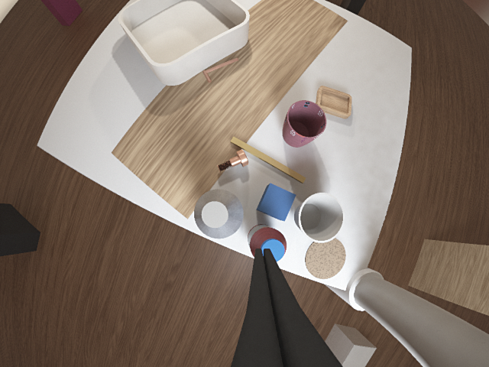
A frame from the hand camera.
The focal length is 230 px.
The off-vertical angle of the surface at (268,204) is 90 deg.
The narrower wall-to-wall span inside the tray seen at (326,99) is 44 millimetres.
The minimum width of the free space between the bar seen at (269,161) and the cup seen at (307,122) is 41 millimetres.
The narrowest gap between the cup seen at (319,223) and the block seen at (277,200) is 13 millimetres.
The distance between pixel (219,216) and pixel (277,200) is 152 millimetres.
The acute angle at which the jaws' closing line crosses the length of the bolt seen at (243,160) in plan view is 26 deg.
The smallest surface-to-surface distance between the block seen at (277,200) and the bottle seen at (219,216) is 27 millimetres.
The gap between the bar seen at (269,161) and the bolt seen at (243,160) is 6 millimetres.
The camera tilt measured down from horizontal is 83 deg.
